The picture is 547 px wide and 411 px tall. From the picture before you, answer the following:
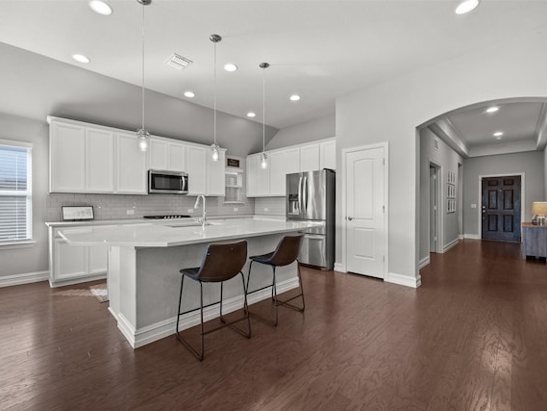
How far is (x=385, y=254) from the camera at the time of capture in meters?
4.28

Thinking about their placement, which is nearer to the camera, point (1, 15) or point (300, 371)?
point (300, 371)

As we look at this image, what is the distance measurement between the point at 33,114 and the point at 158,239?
3646 millimetres

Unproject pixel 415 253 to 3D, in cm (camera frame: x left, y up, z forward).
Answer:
(-203, -69, 399)

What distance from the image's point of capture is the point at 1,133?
3.81 metres

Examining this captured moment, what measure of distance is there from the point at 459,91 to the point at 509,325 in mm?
2734

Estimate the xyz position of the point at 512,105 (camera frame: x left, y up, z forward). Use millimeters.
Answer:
(-4335, 1816, 5132)

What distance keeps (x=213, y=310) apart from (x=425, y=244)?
14.0ft

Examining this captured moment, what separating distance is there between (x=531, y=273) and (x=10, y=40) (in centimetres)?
799

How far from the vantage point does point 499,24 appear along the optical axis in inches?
114

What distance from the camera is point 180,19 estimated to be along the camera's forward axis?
8.74ft

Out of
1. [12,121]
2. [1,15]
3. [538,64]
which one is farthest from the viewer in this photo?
[12,121]

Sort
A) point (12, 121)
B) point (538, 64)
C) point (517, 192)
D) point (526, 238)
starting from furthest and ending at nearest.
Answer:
point (517, 192) > point (526, 238) > point (12, 121) > point (538, 64)

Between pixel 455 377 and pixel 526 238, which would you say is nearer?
pixel 455 377

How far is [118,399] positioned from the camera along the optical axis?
1.67m

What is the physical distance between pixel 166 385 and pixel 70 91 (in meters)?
4.18

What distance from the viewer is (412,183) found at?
399 cm

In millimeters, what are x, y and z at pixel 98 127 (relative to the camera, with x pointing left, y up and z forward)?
(2868, 1274, 4361)

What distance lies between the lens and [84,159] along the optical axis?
4.24 metres

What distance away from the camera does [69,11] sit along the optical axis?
2.47 m

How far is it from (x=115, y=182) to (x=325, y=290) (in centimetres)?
385

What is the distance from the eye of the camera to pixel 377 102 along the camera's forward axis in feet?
14.2

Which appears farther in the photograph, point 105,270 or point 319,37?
point 105,270
